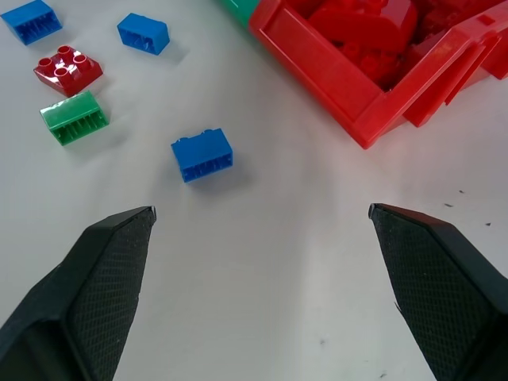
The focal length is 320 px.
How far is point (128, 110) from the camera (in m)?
0.226
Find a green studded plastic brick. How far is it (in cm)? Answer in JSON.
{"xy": [75, 117], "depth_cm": 19.9}
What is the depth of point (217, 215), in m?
0.189
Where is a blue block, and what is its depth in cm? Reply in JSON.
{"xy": [205, 154], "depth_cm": 18.8}
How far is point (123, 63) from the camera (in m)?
0.248
